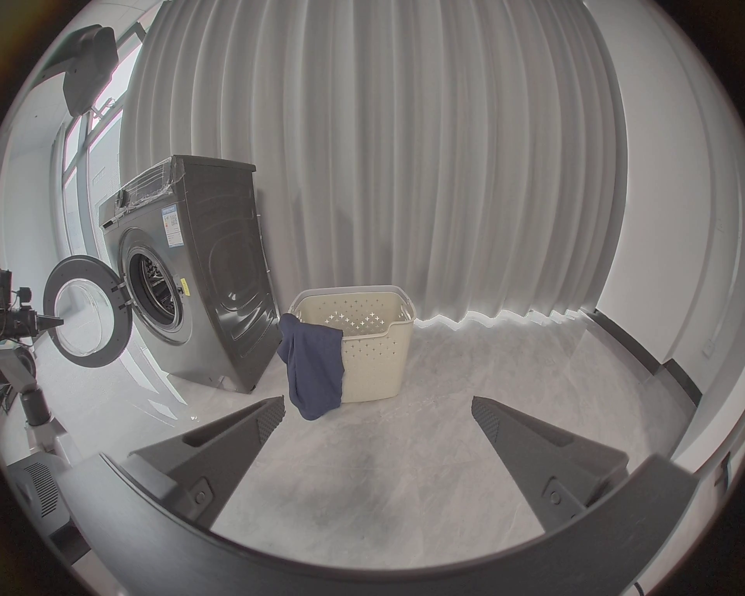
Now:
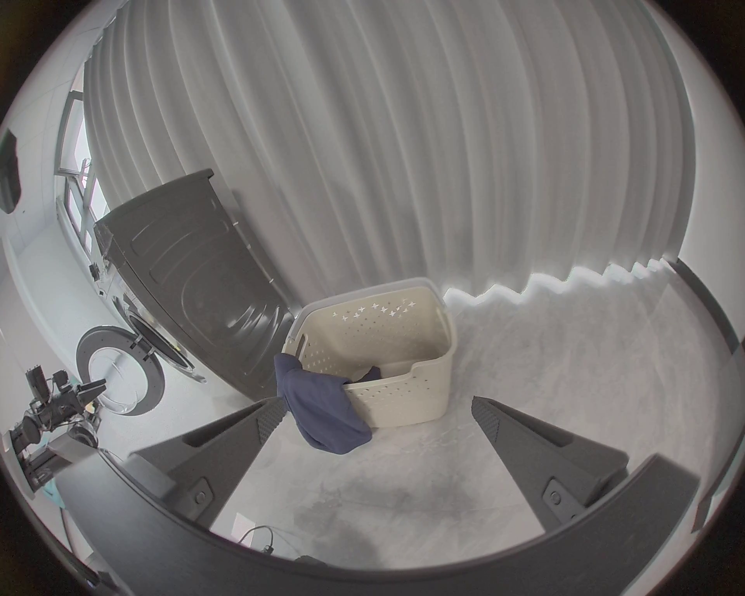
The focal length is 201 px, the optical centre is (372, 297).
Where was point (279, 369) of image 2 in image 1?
[287, 323]
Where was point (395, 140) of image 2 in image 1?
[391, 195]
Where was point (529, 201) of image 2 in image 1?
[470, 254]
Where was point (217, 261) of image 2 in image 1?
[240, 237]
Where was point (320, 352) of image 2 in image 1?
hidden
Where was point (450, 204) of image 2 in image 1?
[416, 247]
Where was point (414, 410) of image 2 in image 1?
[378, 379]
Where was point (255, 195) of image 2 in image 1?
[274, 200]
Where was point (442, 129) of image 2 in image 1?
[422, 196]
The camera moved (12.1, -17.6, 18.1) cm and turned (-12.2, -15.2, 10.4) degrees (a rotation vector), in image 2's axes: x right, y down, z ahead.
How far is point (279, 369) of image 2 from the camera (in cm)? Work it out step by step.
In image 1: (287, 323)
Lens distortion: too large to triangulate
Depth ≈ 39.3 cm
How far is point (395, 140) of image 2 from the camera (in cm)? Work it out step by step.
In image 1: (391, 195)
Lens distortion: too large to triangulate
Depth ≈ 50.1 cm
